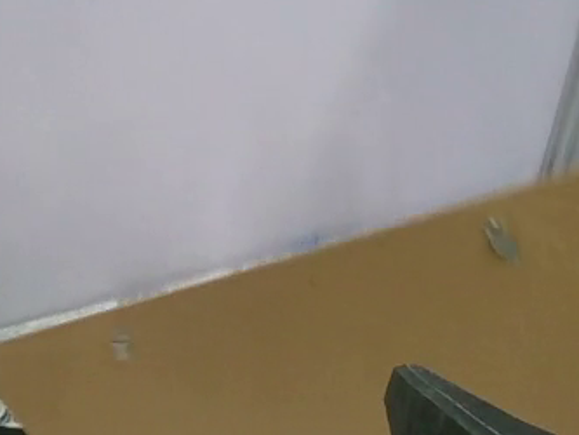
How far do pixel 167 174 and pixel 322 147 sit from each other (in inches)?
7.69

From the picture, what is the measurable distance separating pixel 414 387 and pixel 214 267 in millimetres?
810

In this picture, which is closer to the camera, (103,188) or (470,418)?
(470,418)

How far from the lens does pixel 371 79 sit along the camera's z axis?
2.935 feet

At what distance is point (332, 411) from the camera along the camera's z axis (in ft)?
1.311

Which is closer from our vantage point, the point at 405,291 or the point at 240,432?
the point at 405,291

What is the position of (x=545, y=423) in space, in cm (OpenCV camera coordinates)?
(12.5, 10.3, 38.2)

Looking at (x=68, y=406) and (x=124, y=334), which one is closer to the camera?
(x=124, y=334)

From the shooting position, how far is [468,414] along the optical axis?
0.114 m

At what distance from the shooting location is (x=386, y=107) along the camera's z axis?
93.0 centimetres

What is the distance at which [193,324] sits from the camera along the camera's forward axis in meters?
0.380

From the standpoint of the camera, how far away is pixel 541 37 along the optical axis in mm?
985

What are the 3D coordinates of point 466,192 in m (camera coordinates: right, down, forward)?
(0.239, -0.032, 1.078)

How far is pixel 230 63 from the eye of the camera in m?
0.794

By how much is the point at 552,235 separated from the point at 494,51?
675 millimetres

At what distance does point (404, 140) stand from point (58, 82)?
44.6 centimetres

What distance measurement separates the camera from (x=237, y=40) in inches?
30.94

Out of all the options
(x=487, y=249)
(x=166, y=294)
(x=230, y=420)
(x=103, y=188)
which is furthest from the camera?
(x=103, y=188)

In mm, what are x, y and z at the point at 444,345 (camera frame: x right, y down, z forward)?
(73, 62, 368)

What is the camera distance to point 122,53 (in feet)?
2.398

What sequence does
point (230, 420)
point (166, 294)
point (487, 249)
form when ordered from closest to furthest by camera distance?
1. point (487, 249)
2. point (166, 294)
3. point (230, 420)

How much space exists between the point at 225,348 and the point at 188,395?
0.043m

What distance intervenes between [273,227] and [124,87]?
283mm
